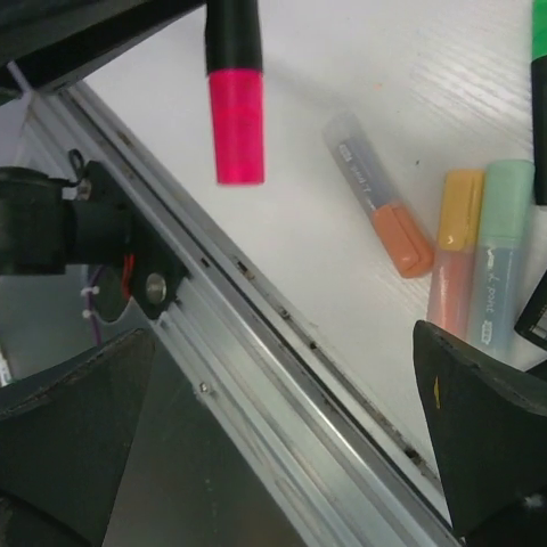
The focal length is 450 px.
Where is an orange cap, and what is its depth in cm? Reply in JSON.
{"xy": [407, 245], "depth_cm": 27.1}
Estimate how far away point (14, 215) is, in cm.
34.5
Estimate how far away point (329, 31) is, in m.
0.32
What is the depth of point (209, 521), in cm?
40.1
